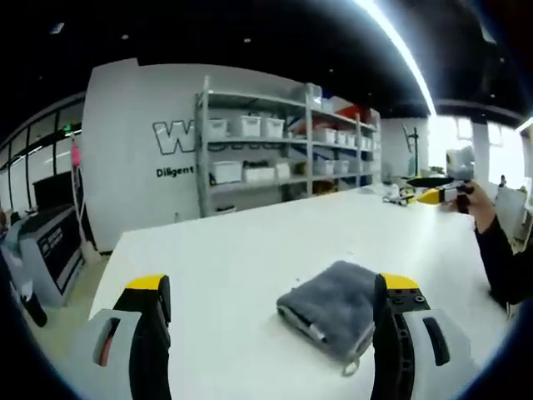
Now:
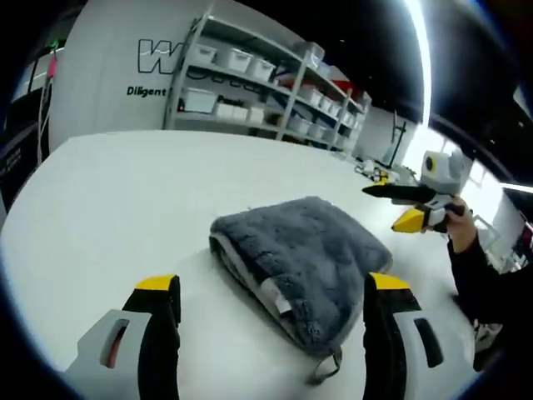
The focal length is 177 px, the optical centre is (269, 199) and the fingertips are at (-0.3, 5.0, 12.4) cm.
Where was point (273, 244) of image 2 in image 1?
[313, 305]
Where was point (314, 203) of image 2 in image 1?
[339, 269]
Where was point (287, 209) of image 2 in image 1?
[322, 279]
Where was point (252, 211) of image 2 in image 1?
[300, 287]
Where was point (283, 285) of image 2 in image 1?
[320, 326]
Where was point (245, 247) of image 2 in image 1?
[297, 310]
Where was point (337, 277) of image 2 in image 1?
[353, 315]
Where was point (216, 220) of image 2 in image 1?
[279, 298]
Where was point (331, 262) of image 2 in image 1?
[349, 307]
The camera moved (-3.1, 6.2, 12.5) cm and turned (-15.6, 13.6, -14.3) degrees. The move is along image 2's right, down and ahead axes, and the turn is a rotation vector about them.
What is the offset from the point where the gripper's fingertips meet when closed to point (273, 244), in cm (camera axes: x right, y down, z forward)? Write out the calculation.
Match in image 1: (313, 305)
Lens distortion: too large to triangulate
Depth by eye ≈ 14.9 cm
Right of the camera = (x - centre x) × depth / focal length = (273 - 269) × 14.9 / 177 = 0.3 cm
Down from the camera = (y - centre y) × depth / focal length = (244 - 199) × 14.9 / 177 = 3.8 cm
From the fingertips = (right, down, depth) - fingertips = (0.3, 3.8, 14.9) - (-0.3, 5.0, 12.4) = (0.6, -1.2, 2.5) cm
If I closed now, would that point be between the fingertips? no
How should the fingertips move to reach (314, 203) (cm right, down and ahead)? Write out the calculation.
Match in image 1: (339, 269)
Lens distortion: too large to triangulate
Depth by eye ≈ 24.9 cm
Right of the camera = (x - centre x) × depth / focal length = (314 - 269) × 24.9 / 177 = 6.3 cm
Down from the camera = (y - centre y) × depth / focal length = (203 - 199) × 24.9 / 177 = 0.6 cm
From the fingertips = (right, down, depth) - fingertips = (6.3, 0.6, 24.9) - (-0.3, 5.0, 12.4) = (6.6, -4.4, 12.5) cm
If I closed now, would that point be between the fingertips? no
